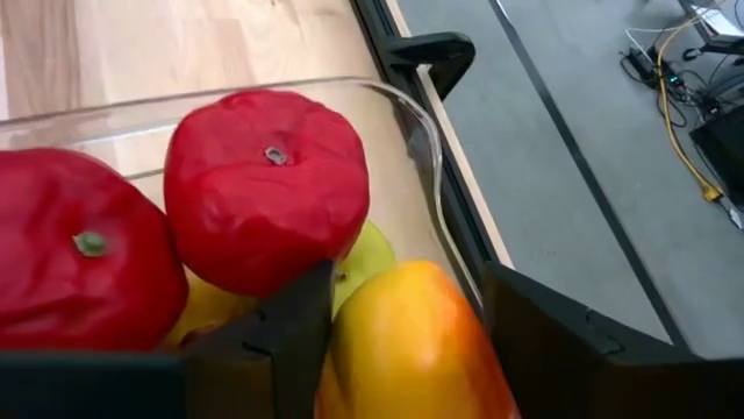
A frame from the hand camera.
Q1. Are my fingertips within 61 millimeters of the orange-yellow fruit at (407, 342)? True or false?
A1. true

